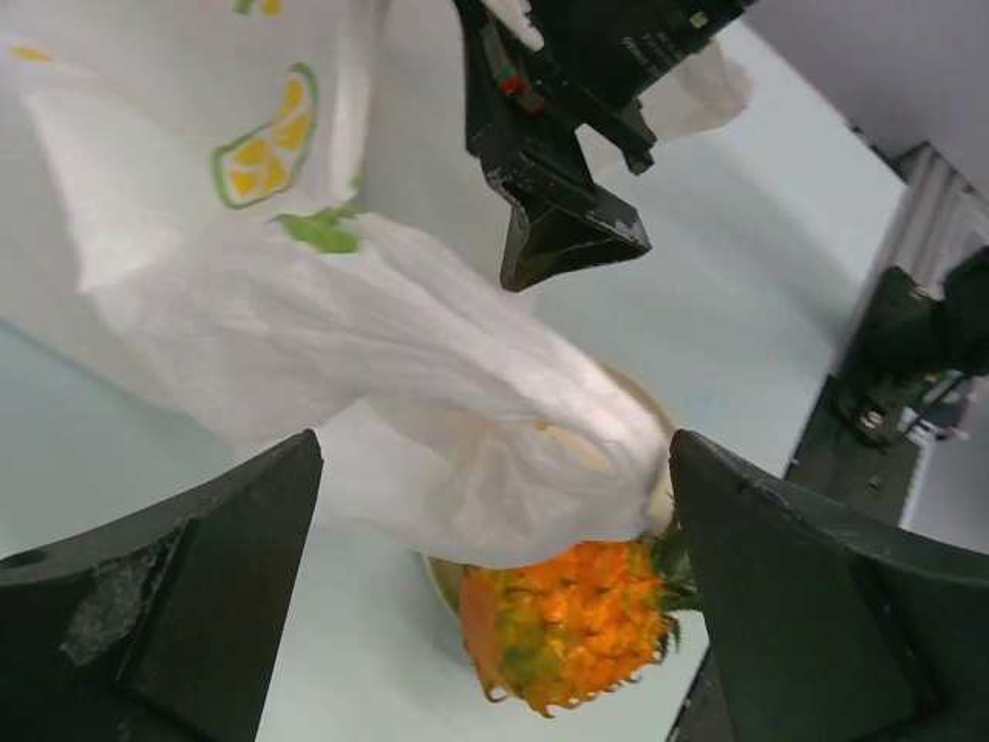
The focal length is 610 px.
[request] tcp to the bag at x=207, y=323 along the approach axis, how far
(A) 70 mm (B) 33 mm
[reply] (B) 33 mm
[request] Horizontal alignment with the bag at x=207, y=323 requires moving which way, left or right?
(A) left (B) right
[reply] (A) left
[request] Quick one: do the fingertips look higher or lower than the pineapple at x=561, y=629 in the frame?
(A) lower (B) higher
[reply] (B) higher
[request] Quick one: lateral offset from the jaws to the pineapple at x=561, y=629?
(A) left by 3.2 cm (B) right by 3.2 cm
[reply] (B) right by 3.2 cm
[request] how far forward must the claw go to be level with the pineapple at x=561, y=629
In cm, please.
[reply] 0.6 cm
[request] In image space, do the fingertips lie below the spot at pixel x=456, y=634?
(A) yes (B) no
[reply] (B) no
